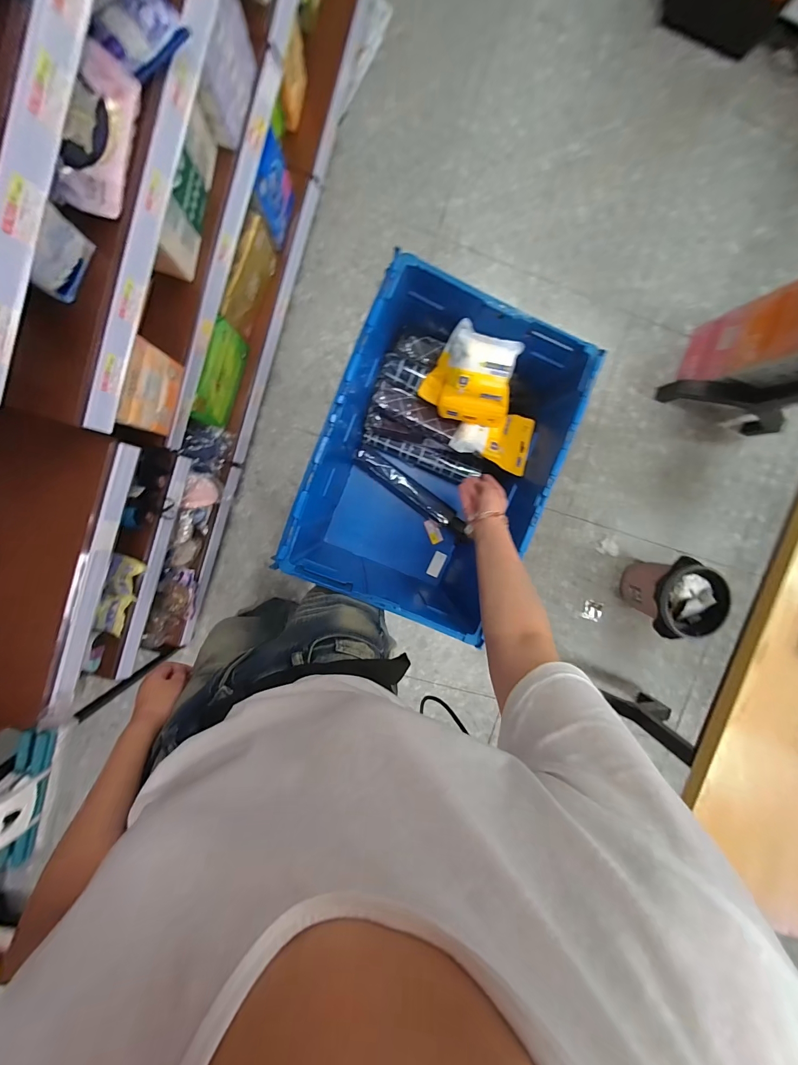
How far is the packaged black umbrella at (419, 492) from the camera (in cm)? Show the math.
Endpoints: (356, 451), (468, 537)
Actual span ≈ 34.4 cm
Span in pixels = √((468 - 356)² + (537 - 451)²) = 141 px
Focal length ≈ 370 px
Depth = focal length × actual span / span in pixels = 370 × 34.4 / 141 = 90.3 cm
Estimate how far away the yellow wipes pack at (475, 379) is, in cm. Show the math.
Endpoints: (469, 320), (444, 418)
Actual span ≈ 19.3 cm
Span in pixels = √((469 - 444)² + (418 - 320)²) = 101 px
Depth = focal length × actual span / span in pixels = 370 × 19.3 / 101 = 70.7 cm
